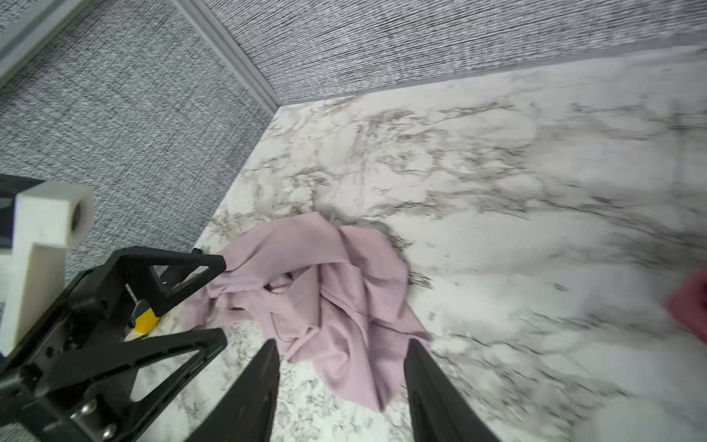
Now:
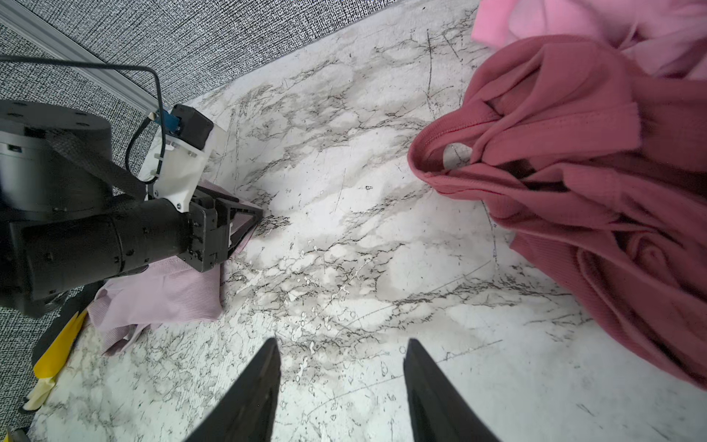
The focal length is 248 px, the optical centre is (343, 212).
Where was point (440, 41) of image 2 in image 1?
[700, 122]
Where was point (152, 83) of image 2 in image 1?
[277, 77]
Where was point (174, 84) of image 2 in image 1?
[297, 82]
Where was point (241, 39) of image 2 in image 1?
[384, 55]
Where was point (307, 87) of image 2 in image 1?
[464, 128]
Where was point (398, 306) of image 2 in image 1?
out of view
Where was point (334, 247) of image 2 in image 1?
[499, 346]
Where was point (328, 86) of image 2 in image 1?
[495, 134]
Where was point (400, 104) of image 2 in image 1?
[620, 190]
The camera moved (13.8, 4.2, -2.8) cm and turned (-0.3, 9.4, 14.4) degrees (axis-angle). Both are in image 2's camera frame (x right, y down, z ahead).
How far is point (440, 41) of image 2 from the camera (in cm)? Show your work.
In image 1: (700, 122)
Lens distortion: small, but non-square pixels can throw off triangulation
Depth ~ 30.0 cm
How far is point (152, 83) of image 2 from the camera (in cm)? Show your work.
In image 1: (277, 77)
Lens distortion: small, but non-square pixels can throw off triangulation
Depth ~ 65.6 cm
